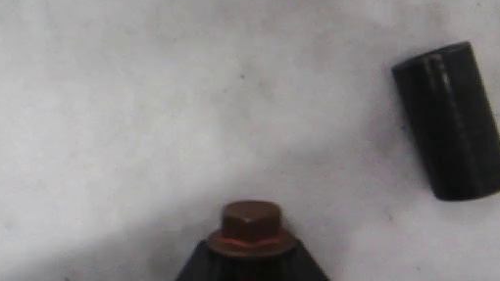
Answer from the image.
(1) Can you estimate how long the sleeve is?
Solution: around 3.2 cm
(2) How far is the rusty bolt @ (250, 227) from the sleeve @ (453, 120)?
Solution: around 4.8 cm
